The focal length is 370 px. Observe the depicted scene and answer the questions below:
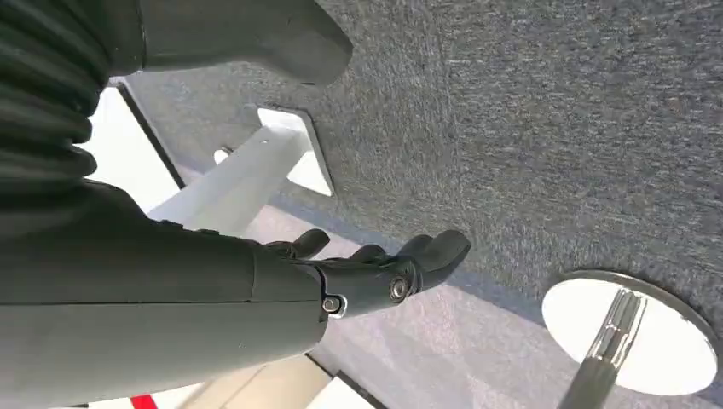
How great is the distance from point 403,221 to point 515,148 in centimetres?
44.0

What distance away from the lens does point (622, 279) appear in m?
0.67

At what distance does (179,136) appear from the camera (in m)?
2.03

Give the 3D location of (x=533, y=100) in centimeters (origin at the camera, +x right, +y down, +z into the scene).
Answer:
(28.6, -17.9, 61.3)

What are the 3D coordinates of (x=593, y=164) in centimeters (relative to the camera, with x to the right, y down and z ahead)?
(38.3, -7.0, 60.6)

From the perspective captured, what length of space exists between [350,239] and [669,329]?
36.21 inches

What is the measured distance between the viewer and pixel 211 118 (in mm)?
1607

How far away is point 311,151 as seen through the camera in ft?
3.72

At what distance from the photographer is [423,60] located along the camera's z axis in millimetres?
715

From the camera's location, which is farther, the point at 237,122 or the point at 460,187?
the point at 237,122

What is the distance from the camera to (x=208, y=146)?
5.968ft

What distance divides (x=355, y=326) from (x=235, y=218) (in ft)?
3.43

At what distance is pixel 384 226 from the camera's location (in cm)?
114.9

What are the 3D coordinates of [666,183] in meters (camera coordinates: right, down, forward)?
(0.458, -0.035, 0.550)

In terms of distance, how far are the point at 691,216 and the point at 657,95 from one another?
7.93 inches

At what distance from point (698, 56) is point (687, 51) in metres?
0.01

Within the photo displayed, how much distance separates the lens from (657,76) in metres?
0.48

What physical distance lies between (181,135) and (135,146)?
0.56 m

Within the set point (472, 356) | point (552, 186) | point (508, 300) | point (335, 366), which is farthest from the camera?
point (335, 366)

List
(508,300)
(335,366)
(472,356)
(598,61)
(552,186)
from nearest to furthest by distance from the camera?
(598,61) → (552,186) → (508,300) → (472,356) → (335,366)

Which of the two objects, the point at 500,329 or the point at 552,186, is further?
the point at 500,329

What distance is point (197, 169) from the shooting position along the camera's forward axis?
2157 mm
